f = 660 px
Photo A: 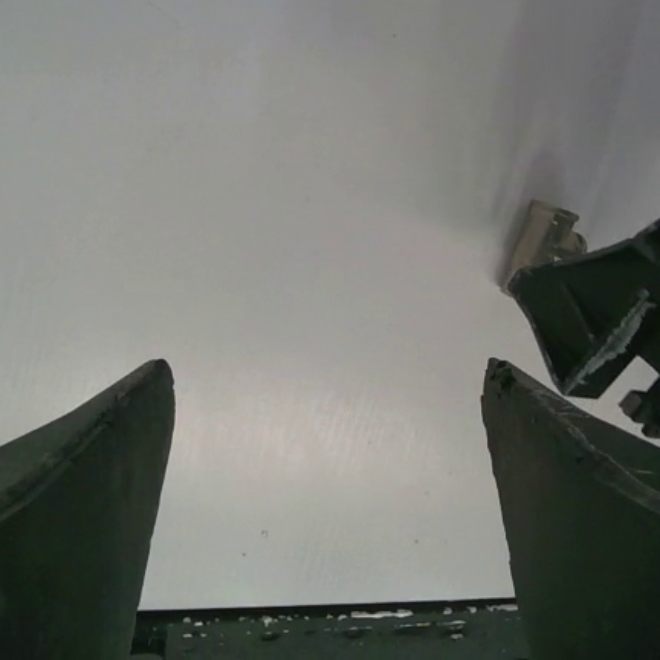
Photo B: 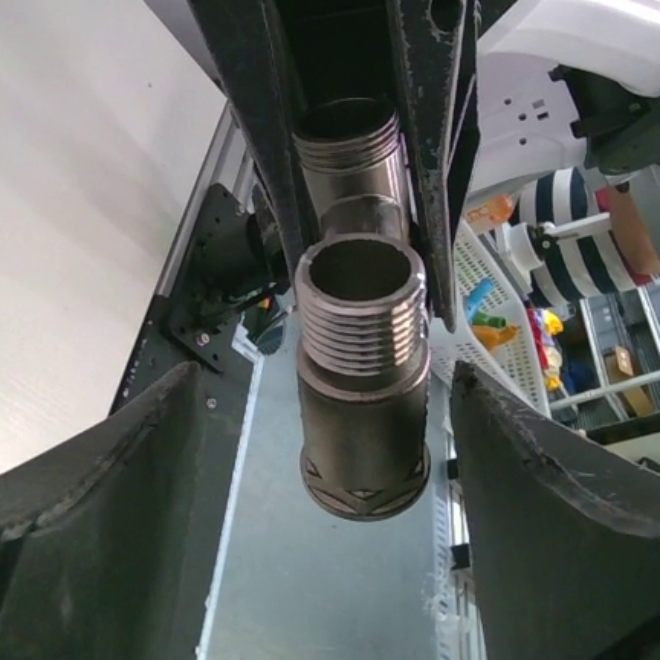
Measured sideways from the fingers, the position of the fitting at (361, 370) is 0.6 centimeters to the right.
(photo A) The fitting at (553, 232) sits 22.5 centimeters from the gripper's fingertips.
